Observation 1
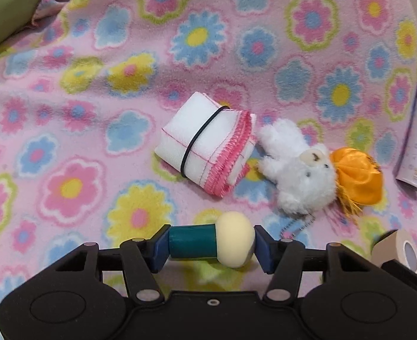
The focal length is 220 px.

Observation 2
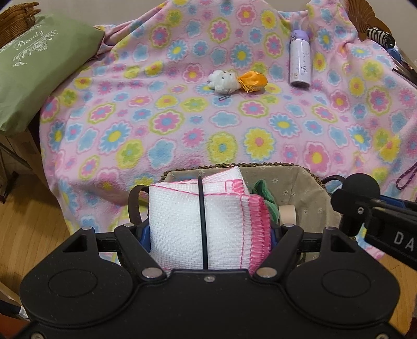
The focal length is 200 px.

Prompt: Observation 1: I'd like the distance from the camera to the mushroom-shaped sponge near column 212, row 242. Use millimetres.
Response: 130

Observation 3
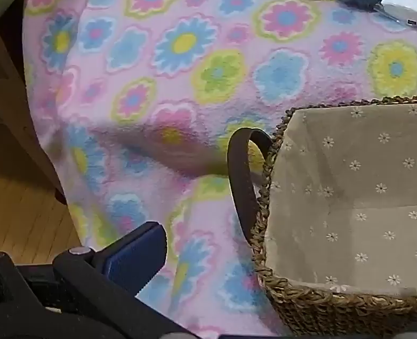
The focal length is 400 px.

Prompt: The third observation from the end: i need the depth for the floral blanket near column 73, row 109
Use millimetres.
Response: 203

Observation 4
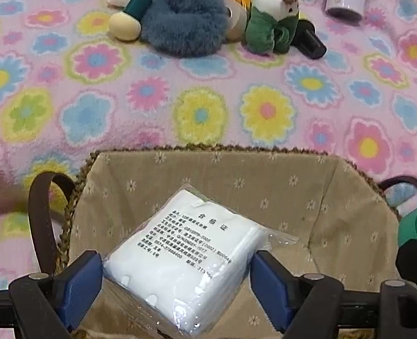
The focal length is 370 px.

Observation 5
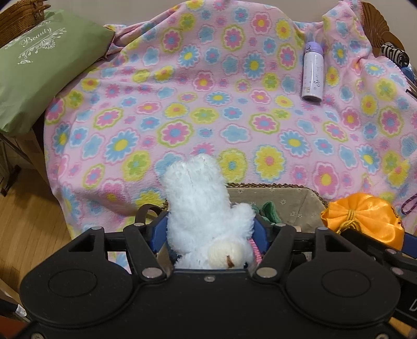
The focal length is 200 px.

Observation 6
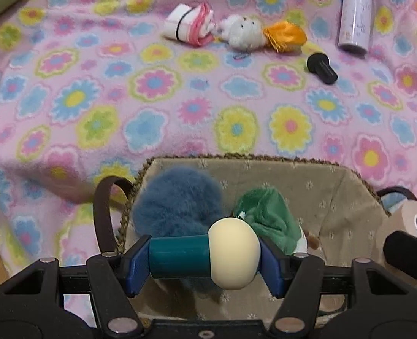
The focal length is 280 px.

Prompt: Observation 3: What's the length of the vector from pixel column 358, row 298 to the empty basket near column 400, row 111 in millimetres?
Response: 179

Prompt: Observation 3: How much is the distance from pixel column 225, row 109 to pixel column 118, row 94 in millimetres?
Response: 114

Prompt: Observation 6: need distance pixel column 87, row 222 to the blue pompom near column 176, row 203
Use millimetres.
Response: 140

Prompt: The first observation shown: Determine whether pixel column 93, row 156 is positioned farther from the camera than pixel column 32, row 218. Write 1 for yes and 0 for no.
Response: 1

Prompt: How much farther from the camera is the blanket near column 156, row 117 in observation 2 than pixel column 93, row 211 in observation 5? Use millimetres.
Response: 70

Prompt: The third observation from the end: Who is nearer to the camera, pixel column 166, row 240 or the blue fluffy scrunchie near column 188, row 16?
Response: pixel column 166, row 240

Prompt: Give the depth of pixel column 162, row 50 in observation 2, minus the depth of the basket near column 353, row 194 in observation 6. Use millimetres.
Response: 215

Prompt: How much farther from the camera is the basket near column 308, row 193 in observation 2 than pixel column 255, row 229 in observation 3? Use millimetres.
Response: 57

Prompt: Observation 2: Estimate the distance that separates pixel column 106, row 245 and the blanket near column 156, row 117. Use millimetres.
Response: 330

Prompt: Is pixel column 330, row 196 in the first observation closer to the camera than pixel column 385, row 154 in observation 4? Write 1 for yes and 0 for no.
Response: 1

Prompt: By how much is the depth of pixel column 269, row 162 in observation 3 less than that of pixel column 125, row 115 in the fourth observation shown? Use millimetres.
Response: 50

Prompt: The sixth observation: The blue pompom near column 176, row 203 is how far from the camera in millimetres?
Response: 213

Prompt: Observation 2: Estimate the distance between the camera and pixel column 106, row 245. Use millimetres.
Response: 85

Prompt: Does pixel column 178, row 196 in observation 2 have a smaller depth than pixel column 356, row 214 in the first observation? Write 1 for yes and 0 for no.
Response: 1

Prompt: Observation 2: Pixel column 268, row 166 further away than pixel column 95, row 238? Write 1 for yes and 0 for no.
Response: 1

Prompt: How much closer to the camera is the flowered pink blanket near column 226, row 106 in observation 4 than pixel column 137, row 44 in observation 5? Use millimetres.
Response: 129

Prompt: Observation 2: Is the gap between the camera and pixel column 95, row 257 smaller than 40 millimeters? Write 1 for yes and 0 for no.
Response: 0

